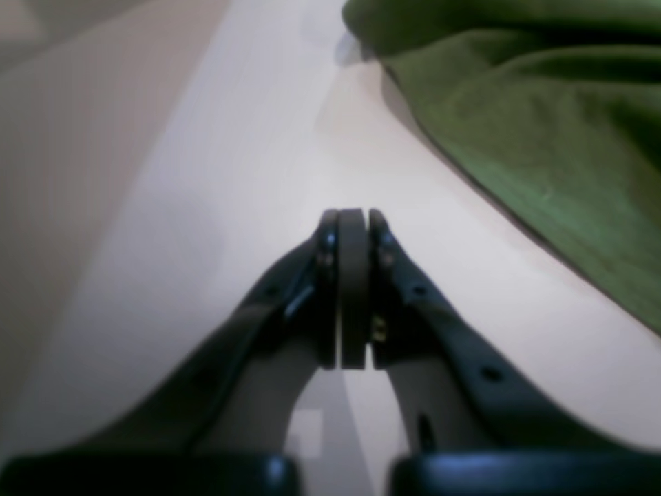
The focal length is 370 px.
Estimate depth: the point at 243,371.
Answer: 6.5 cm.
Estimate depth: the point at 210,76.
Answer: 24.0 cm.
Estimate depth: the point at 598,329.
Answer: 15.2 cm.
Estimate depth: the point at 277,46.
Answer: 23.1 cm.
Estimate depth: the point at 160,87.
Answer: 24.9 cm.
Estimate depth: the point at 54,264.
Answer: 23.8 cm.
